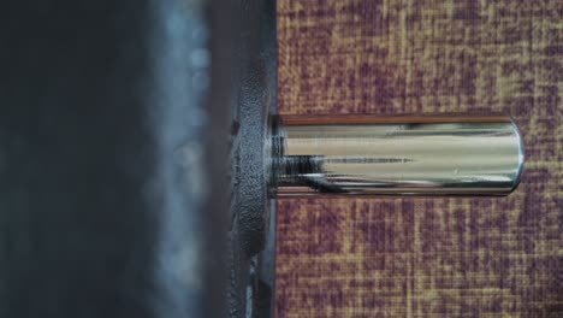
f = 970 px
<question>How far should the jaws open to grab the chrome metal cylinder at (398,155)? In centimeters, please.</question>
<answer>around 0.9 centimeters</answer>
<question>What is the real-world size of the chrome metal cylinder at (398,155) at its longest? In centimeters, please.</question>
<answer>around 3.0 centimeters</answer>
<question>Estimate how far from the lens the chrome metal cylinder at (398,155) is. In centimeters, please.</question>
<answer>around 11.6 centimeters</answer>
